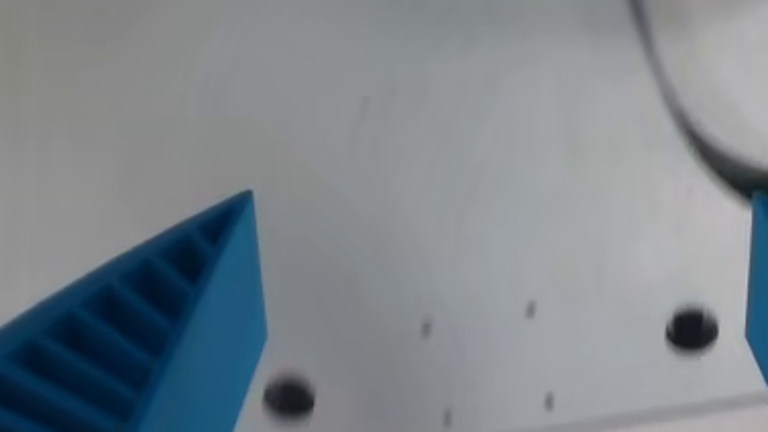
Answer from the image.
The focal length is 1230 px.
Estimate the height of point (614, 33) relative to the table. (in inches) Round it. Approximately 0 inches
